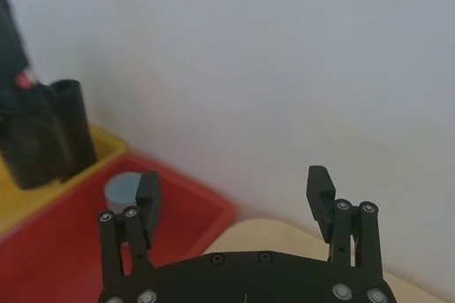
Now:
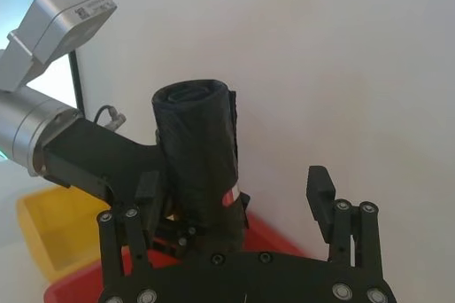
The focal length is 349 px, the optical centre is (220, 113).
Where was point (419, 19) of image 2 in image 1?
out of view
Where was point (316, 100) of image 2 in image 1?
[209, 37]
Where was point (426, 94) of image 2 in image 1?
[308, 20]
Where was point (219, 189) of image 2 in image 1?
moved
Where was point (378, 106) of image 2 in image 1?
[267, 37]
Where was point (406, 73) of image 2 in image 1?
[290, 1]
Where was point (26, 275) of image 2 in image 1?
out of view
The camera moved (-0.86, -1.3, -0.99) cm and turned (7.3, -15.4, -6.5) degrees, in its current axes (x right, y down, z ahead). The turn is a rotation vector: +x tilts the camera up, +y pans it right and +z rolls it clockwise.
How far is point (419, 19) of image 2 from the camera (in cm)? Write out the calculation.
Same point in image 1: out of view, so can't triangulate
Depth ≈ 25.1 cm
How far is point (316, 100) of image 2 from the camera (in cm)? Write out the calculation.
Same point in image 1: (209, 37)
Lens distortion: small
Without the rotation = (209, 37) rotated by (-7.3, 15.4, 6.5) degrees = (310, 86)
Shift in y = 86 − 100 = -14 px
Pixels from centre = 86 − 113 = -27 px
Depth = (focal length × move down − pixels from centre × move ahead) ÷ shift = (349 × (-1.3) − (-27) × (-0.99)) ÷ (-14) = (-453.7 − 26.73) ÷ (-14) = -480.43 ÷ (-14) = 34.3 cm
